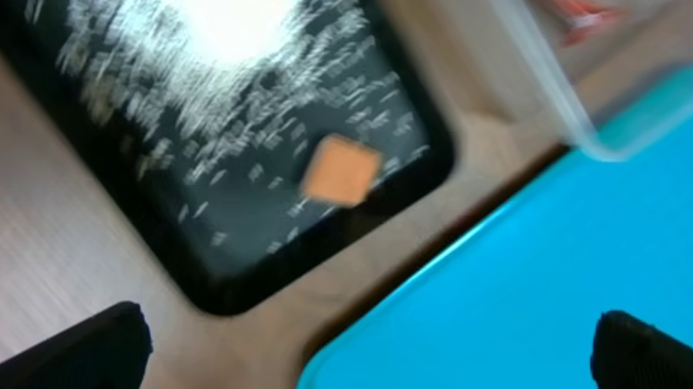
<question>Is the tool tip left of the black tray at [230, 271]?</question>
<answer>No</answer>
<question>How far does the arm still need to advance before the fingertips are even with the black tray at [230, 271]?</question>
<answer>Approximately 0.171 m</answer>
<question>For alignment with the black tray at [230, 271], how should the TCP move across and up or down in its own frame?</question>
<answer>0.091 m left and 0.125 m down</answer>
